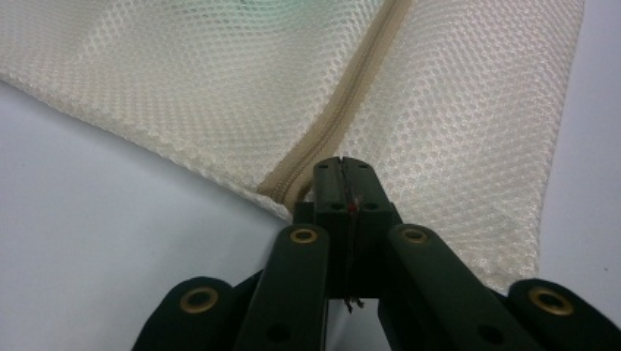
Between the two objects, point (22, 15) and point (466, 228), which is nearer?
point (466, 228)

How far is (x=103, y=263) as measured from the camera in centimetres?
10.9

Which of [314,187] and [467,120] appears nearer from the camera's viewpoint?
[314,187]

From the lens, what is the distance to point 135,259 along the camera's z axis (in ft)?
0.358

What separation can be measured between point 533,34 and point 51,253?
220 mm

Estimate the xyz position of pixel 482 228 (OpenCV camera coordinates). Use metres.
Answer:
(0.050, 0.015, 0.092)

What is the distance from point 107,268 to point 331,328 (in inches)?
3.08

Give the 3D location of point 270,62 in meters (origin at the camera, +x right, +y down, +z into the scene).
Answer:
(-0.019, -0.053, 0.147)

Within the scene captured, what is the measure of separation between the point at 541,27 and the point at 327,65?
10.5cm

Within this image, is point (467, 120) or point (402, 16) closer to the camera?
point (467, 120)

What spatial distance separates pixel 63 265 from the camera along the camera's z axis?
10.9 centimetres

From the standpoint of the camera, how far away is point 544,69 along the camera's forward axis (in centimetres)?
14.1

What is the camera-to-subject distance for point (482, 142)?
0.376 feet

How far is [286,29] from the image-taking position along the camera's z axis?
155 millimetres

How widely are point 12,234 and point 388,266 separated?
134mm

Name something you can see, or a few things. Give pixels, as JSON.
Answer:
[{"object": "mesh bag", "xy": [220, 81]}]

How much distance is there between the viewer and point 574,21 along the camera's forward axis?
156 millimetres

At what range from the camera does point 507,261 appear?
86mm
